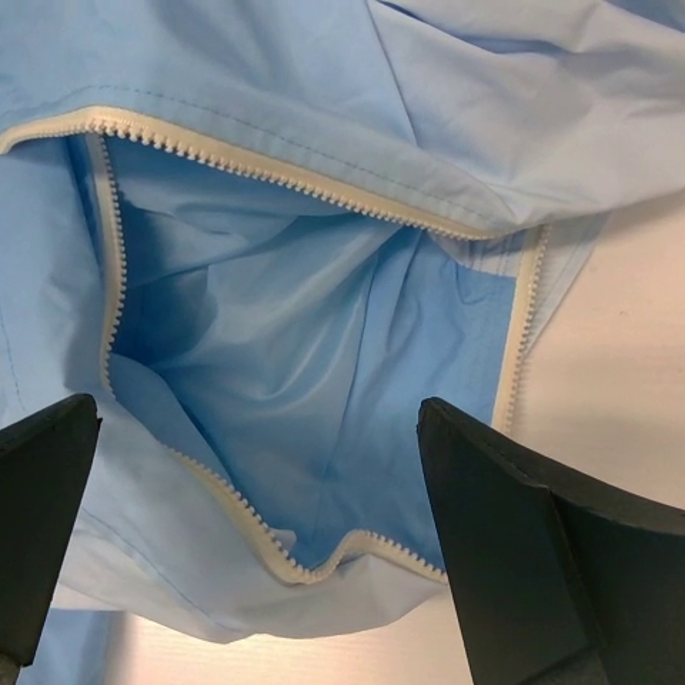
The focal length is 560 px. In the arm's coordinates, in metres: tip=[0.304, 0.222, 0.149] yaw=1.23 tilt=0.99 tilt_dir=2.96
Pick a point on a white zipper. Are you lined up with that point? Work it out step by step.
White zipper: at (136, 127)
Going straight down, the gripper lands at: (325, 404)
Gap right in the image ≈ -0.046 m
Gap up in the image ≈ 0.092 m
Image right, in the arm's axes = (cos(yaw), sin(yaw)) = (cos(1.23), sin(1.23)) = (0.334, 0.942)
Image up, in the arm's axes = (-sin(yaw), cos(yaw)) = (-0.942, 0.334)
Move = gap right · image right + gap up · image up = -0.046 · (0.334, 0.942) + 0.092 · (-0.942, 0.334) = (-0.102, -0.013) m
New position = tip + move = (0.304, 0.222) + (-0.102, -0.013) = (0.202, 0.209) m
Distance to move = √((-0.102)² + (-0.013)²) = 0.103 m
Lined up (within 0.02 m)? 0.103 ≥ 0.02, so no
